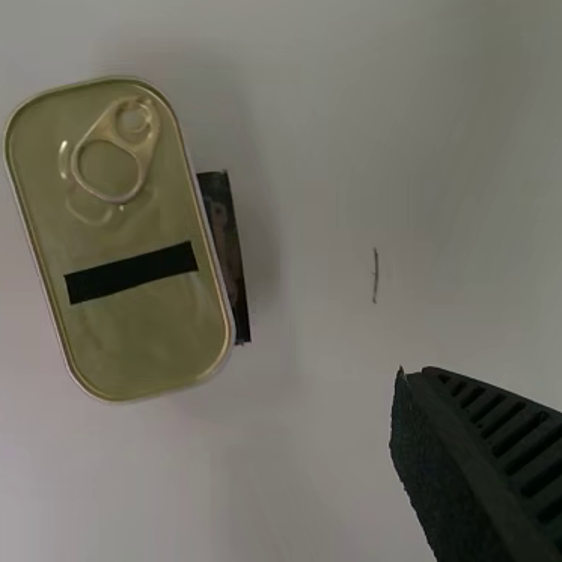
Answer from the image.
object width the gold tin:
5.5 cm
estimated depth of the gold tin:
18.7 cm
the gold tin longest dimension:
9.9 cm
